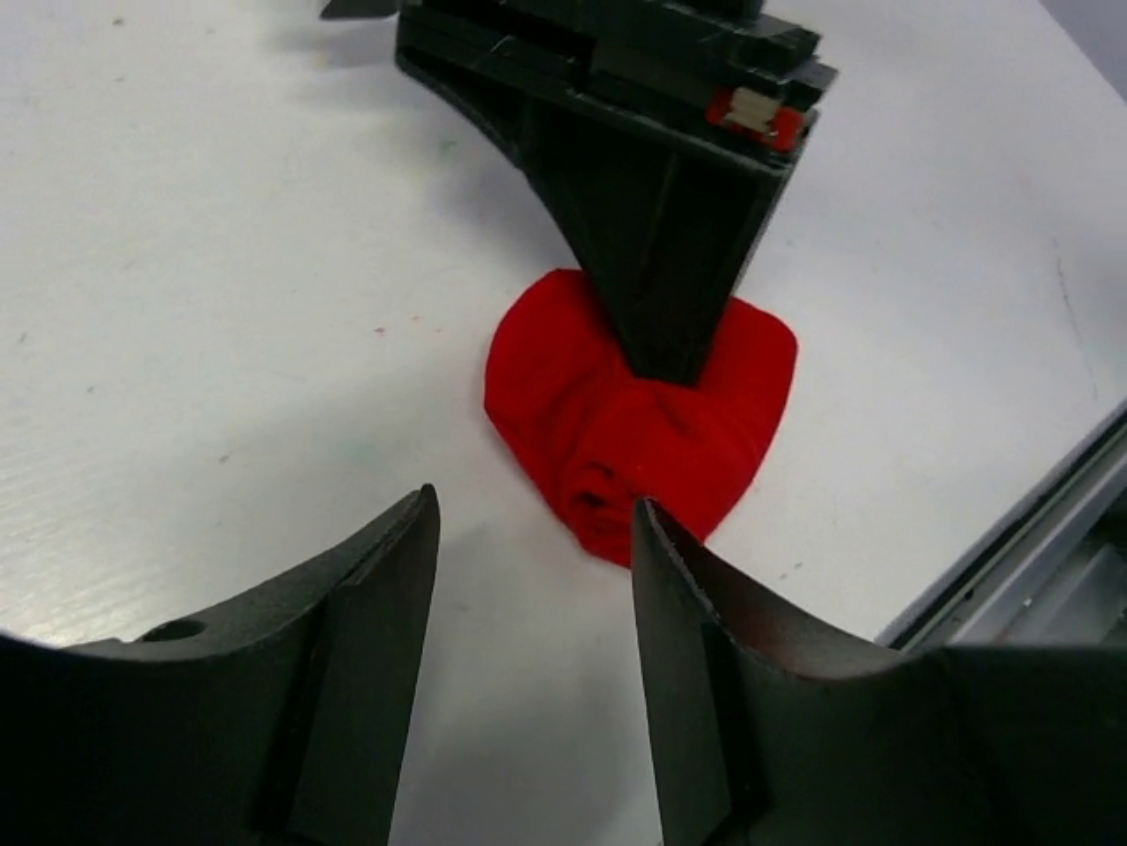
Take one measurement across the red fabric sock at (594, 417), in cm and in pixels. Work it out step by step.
Real span ≈ 8.4 cm
Opposite edges: (484, 398), (767, 448)
Span in the image = √((767 − 484)² + (448 − 398)²) = 287 px
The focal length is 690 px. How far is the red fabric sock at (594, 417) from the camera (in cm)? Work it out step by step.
Distance from the camera = focal length × real span / span in the image = 690 × 8.4 / 287 = 20.2 cm
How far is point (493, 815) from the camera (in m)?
0.164
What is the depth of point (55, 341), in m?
0.168
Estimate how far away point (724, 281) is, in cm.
17.7
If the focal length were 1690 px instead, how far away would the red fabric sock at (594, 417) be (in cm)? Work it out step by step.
Distance from the camera = focal length × real span / span in the image = 1690 × 8.4 / 287 = 49.5 cm
